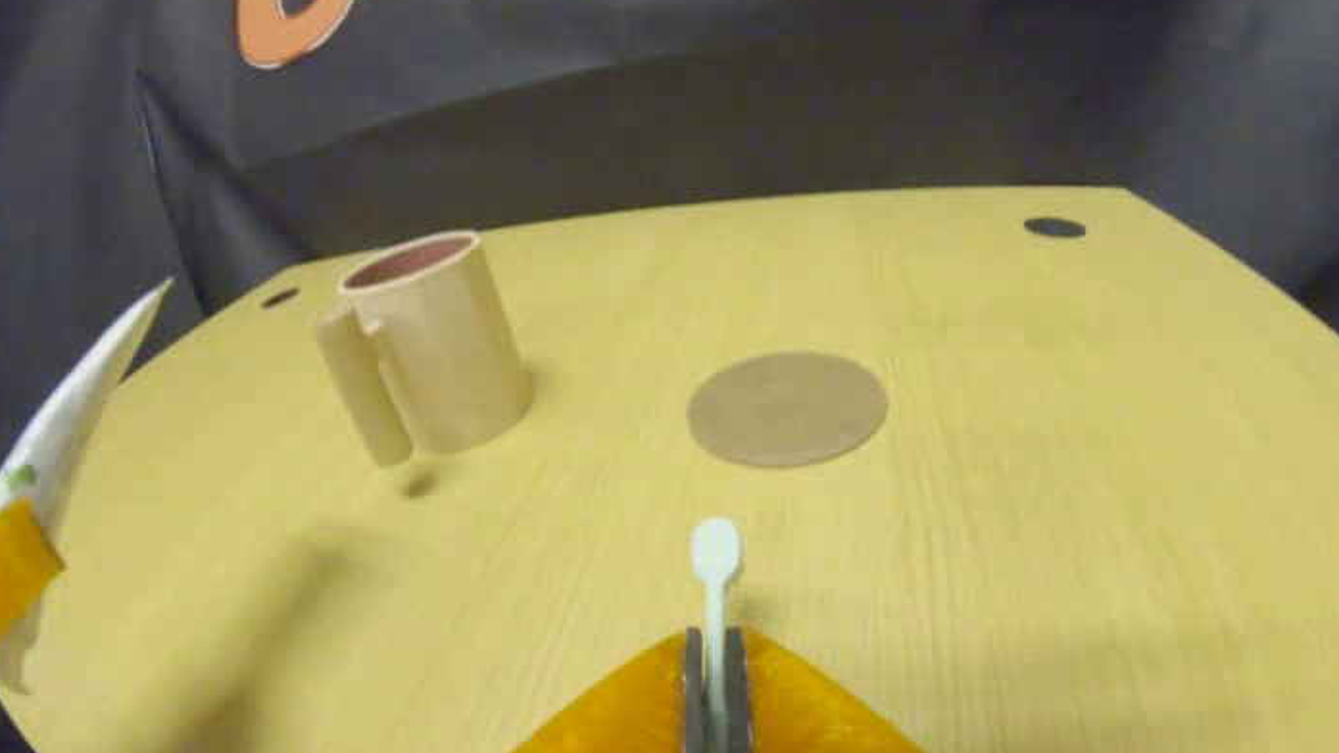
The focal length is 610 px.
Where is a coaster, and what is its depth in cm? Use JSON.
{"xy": [790, 406], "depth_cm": 28.9}
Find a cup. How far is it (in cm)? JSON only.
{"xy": [427, 340], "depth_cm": 26.1}
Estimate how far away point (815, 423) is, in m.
0.274
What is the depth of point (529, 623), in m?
0.192
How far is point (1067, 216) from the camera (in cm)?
48.7
